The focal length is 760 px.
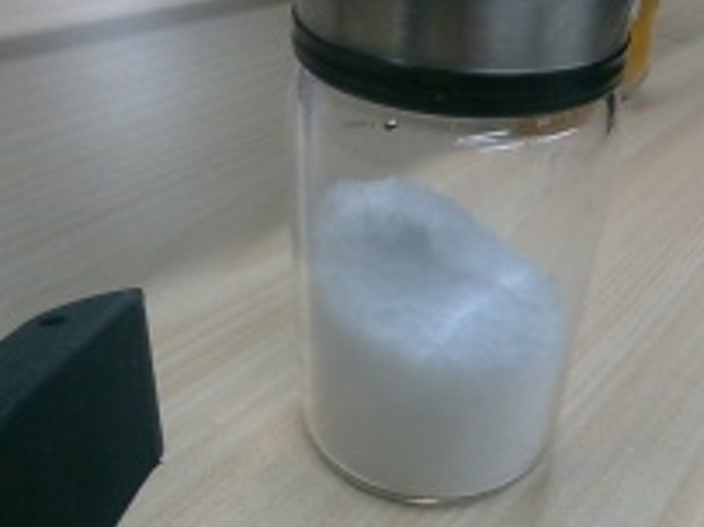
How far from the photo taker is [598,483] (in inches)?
7.15

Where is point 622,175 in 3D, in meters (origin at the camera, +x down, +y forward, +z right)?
(-0.039, 0.317, 0.118)

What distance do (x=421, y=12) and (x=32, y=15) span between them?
406mm

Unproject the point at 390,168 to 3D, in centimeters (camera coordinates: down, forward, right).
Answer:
(-1.8, 14.1, 0.8)

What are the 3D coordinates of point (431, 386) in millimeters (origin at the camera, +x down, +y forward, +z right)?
(26, 160, 17)

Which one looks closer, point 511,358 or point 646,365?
point 511,358

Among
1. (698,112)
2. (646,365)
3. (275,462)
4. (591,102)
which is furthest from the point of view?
(698,112)

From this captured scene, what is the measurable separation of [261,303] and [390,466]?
8.4 centimetres

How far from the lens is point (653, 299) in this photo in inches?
9.60

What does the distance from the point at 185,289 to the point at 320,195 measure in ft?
0.352

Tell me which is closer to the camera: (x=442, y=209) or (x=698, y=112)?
(x=442, y=209)

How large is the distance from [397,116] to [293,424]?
96 mm

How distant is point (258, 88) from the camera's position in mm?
384

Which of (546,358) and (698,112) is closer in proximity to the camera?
(546,358)

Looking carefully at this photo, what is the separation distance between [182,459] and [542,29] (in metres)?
0.132

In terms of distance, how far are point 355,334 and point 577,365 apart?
0.088 meters

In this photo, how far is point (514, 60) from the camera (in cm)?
12.7

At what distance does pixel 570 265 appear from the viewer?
0.512ft

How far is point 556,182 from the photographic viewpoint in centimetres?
14.2

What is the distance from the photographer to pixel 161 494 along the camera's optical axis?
0.597 ft

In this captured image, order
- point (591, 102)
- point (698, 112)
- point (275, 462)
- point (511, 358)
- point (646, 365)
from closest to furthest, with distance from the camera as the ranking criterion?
1. point (591, 102)
2. point (511, 358)
3. point (275, 462)
4. point (646, 365)
5. point (698, 112)

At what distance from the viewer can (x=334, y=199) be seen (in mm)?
150

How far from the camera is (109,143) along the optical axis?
0.329m
